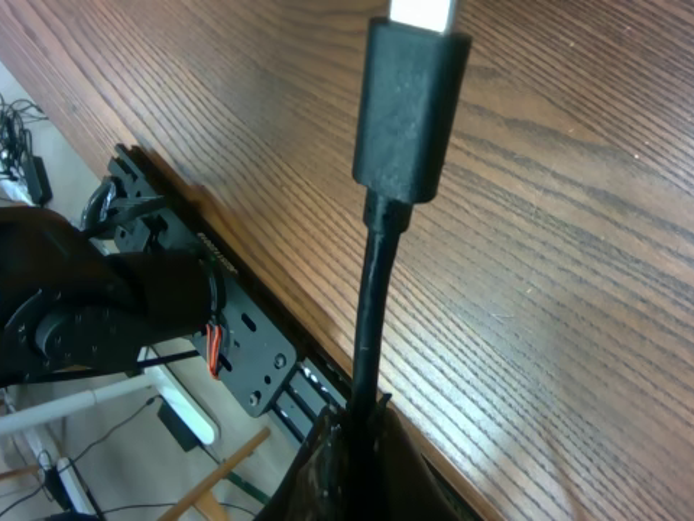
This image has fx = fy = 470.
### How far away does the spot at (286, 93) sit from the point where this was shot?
The spot at (286, 93) sits about 32.5 centimeters away.

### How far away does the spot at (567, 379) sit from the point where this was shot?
The spot at (567, 379) sits about 24.0 centimeters away.

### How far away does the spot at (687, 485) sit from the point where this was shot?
The spot at (687, 485) sits about 21.4 centimeters away.

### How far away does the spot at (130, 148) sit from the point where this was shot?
The spot at (130, 148) sits about 42.6 centimeters away.

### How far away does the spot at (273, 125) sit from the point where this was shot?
The spot at (273, 125) sits about 33.4 centimeters away.

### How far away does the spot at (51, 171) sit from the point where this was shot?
The spot at (51, 171) sits about 218.3 centimeters away.

